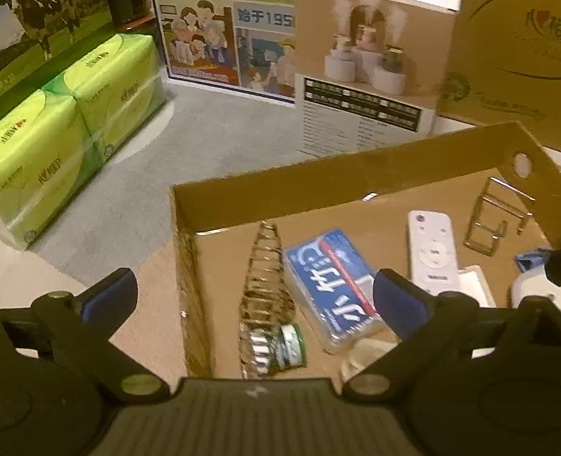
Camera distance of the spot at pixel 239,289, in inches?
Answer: Maybe 11.8in.
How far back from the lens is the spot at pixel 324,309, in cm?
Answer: It's roughly 25.7cm from the lens.
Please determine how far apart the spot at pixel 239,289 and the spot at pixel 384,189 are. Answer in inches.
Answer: Roughly 6.3in.
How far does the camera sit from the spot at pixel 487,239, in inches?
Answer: Depth: 12.8in.
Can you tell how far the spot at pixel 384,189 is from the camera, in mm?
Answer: Somewhere near 351mm.
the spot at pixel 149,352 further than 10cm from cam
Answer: yes
